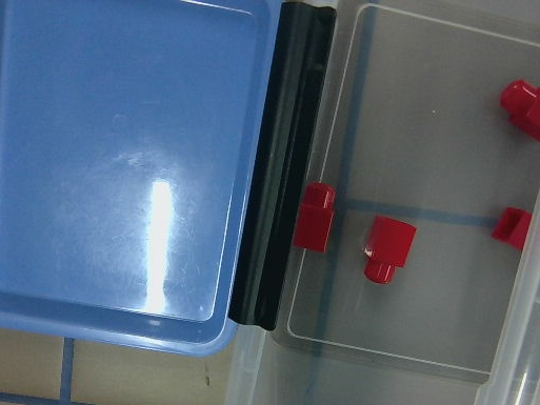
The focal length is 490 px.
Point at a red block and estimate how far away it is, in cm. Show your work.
Position in the image: (390, 242)
Edge pixels: (376, 282), (397, 220)
Span in pixels = √((397 − 376)² + (282 − 220)²) = 65 px
Actual span ≈ 5.8 cm
Depth = focal length × actual span ÷ span in pixels = 490 × 5.8 ÷ 65 = 43.7 cm
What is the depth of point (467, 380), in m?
0.488
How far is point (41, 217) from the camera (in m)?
0.450
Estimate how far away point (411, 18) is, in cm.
42.3
